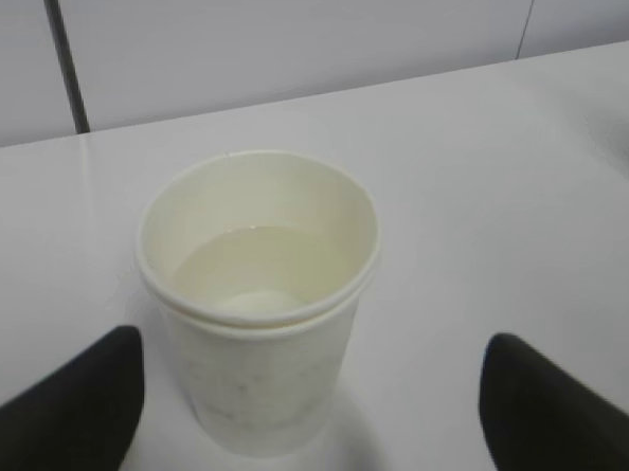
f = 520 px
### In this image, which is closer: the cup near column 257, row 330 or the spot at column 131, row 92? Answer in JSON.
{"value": "cup near column 257, row 330"}

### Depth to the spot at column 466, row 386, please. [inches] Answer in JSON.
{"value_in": 8.1}

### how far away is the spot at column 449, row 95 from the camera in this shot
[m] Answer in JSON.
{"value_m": 0.414}

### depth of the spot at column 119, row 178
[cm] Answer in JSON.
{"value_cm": 30.6}

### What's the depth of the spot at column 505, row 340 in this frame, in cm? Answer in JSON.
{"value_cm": 11.4}

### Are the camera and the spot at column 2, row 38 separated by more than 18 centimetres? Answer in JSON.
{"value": true}

